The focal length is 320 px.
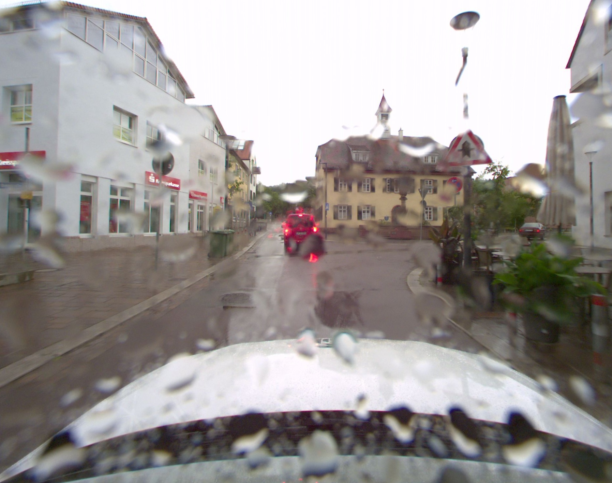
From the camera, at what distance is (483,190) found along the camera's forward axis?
136 ft

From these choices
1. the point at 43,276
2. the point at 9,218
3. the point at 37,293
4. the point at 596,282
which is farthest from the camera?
the point at 9,218

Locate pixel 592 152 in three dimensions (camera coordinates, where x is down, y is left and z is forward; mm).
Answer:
(-4547, -14969, 15326)

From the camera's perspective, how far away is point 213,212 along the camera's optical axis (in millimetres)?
28498

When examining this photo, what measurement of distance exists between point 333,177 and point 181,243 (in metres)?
19.5

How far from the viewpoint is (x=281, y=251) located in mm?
15675

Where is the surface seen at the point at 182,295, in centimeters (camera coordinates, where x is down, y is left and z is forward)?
(110, 255, 688)

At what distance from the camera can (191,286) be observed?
764 cm

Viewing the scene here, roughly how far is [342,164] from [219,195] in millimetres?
13580

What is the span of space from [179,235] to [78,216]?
669 centimetres

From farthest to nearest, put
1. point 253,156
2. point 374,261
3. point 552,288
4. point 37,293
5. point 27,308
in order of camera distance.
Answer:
1. point 253,156
2. point 374,261
3. point 37,293
4. point 27,308
5. point 552,288

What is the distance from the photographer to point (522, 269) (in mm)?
3836

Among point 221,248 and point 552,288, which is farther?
point 221,248

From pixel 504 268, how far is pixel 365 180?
36337 millimetres

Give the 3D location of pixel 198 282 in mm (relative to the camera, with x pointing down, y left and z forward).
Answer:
(971, 2612, 8001)

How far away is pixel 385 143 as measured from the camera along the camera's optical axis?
225 inches

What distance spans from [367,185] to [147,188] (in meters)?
26.3

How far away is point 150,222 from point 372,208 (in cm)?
2329

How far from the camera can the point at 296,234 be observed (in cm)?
1577

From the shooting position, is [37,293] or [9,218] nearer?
[37,293]

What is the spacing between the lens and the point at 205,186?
28.2 meters

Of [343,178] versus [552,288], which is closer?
[552,288]

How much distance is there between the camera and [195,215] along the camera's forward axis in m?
26.5
